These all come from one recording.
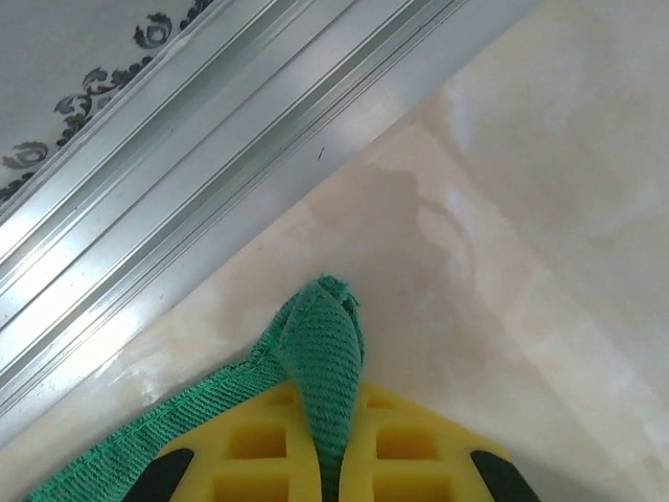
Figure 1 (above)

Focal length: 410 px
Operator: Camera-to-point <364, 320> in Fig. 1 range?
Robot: around 0.096 meters
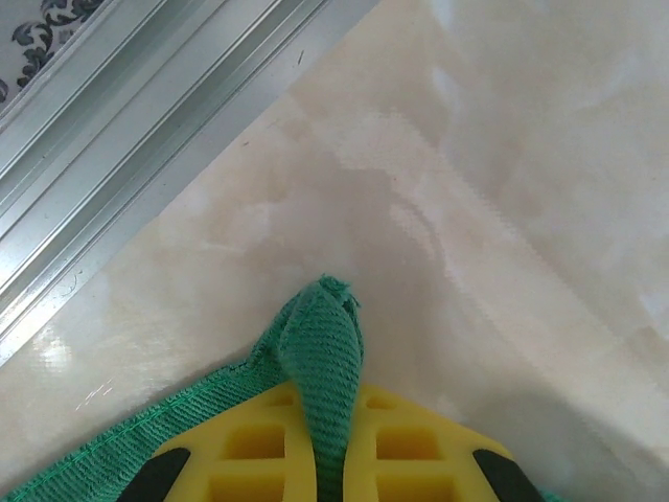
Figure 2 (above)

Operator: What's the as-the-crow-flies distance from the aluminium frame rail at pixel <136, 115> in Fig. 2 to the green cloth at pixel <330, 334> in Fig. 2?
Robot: around 0.075 meters
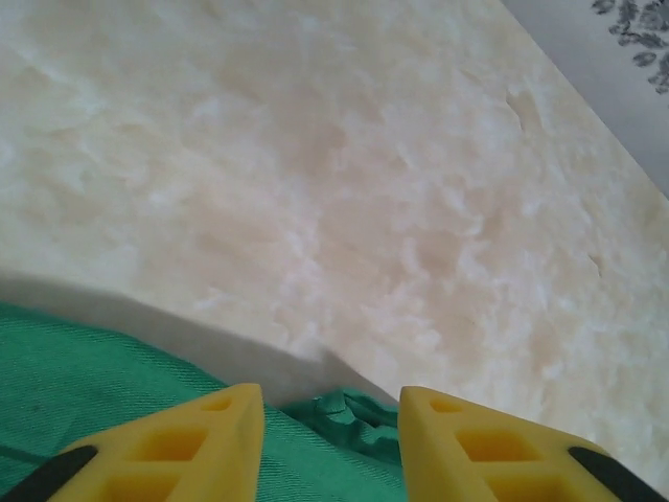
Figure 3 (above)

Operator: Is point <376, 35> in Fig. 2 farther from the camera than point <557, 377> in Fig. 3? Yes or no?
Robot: no
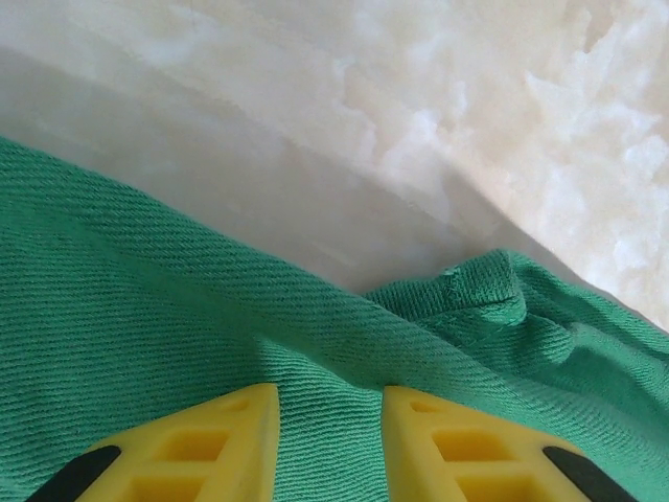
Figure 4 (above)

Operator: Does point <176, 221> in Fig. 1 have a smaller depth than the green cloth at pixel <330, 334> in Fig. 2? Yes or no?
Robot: no
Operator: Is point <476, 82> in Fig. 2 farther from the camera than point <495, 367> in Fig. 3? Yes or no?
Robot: no
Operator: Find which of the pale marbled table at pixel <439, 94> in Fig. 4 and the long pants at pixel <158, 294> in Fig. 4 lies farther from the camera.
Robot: the pale marbled table
